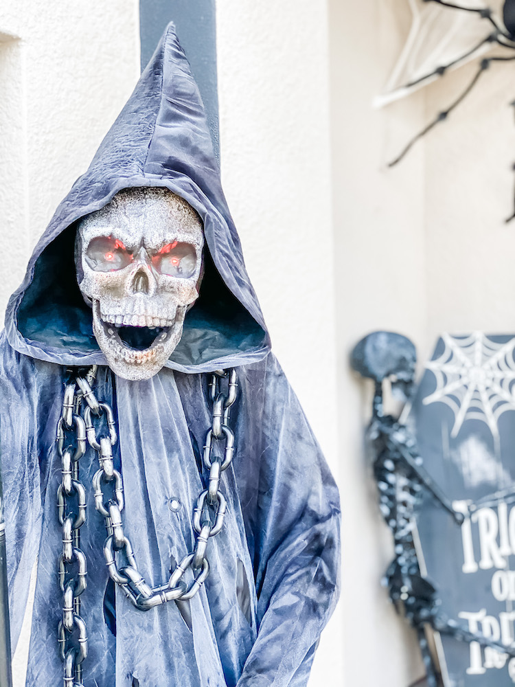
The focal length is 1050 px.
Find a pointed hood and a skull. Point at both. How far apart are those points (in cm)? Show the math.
Pointed hood: at (145, 161), depth ≈ 109.6 cm
Skull: at (140, 276), depth ≈ 108.5 cm
Difference in the image plane ≈ 12.1 cm
Depth difference = 109.6 − 108.5 = 1.1 cm
Total distance = √(difference in the image plane² + depth difference²) = √(12.1² + 1.1²) = 12.1 cm
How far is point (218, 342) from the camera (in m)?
1.20
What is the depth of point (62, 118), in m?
1.39
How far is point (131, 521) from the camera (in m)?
1.15
